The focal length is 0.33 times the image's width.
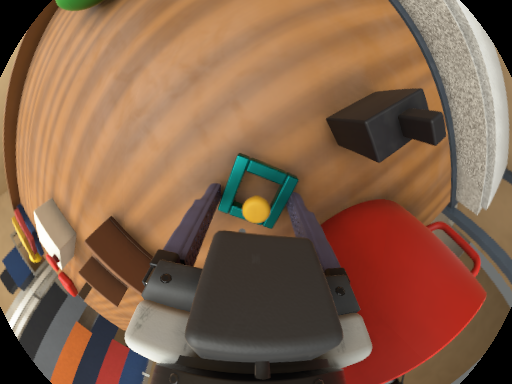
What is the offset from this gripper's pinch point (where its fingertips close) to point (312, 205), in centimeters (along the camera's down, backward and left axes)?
(1.1, -0.5, -6.2)

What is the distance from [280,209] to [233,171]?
0.06 meters

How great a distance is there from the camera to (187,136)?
0.472 feet

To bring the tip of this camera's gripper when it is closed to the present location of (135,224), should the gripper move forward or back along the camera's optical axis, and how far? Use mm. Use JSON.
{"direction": "forward", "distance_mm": 20}

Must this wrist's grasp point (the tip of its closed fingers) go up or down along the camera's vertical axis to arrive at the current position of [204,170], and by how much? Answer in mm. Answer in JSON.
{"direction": "up", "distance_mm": 24}

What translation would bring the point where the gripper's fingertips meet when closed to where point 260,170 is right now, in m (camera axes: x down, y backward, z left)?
(-0.022, 0.023, -0.005)

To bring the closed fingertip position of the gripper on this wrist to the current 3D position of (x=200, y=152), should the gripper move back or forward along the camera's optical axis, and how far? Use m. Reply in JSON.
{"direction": "back", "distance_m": 0.018}

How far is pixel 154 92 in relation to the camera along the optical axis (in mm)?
124

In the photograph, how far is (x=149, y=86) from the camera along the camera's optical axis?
0.395 ft

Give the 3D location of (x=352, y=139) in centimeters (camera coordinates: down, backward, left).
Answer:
(-3.9, -10.7, -7.1)

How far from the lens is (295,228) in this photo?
0.423 ft

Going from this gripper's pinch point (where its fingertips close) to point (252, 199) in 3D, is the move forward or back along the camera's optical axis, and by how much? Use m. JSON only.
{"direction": "back", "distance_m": 0.042}

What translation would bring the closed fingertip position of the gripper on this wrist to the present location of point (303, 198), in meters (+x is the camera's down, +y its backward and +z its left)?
(0.003, -0.001, -0.050)

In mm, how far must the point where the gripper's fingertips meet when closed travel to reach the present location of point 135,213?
159

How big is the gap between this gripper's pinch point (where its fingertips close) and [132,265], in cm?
19.4

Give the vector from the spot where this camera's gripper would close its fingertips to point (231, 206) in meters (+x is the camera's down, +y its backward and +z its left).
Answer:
(0.011, 0.006, 0.023)

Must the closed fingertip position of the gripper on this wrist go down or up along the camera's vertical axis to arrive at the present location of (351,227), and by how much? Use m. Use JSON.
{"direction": "down", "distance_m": 0.031}

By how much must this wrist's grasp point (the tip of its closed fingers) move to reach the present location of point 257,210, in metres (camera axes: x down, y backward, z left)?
(0.011, 0.041, -0.002)

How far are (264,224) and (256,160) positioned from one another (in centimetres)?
6.5

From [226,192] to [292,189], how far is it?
0.199 ft
